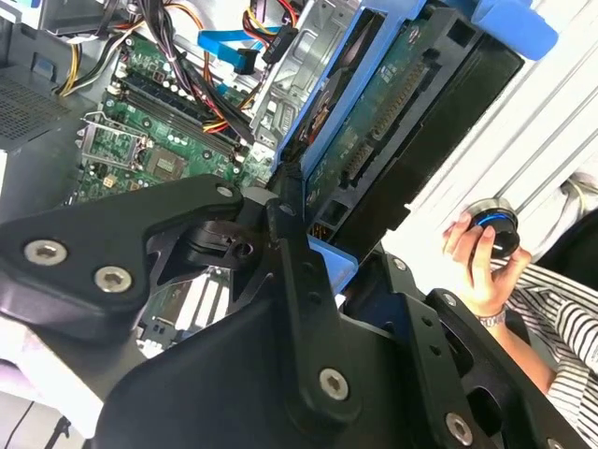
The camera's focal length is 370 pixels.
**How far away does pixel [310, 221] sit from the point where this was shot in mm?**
120

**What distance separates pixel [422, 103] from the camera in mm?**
94

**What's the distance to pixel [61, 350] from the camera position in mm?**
60

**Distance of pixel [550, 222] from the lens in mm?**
721

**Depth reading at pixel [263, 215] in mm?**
113

